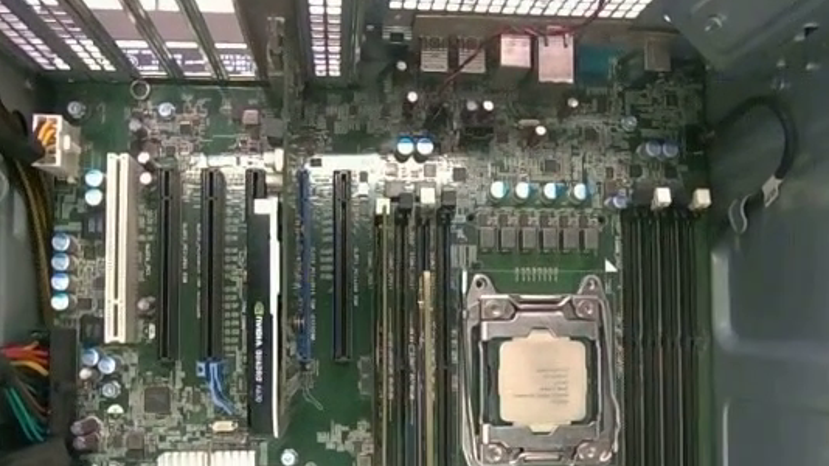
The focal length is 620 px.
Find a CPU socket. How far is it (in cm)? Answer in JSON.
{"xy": [537, 376], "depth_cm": 29.5}
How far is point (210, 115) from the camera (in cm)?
29.5
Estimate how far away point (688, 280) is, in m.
0.307
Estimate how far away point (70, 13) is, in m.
0.228
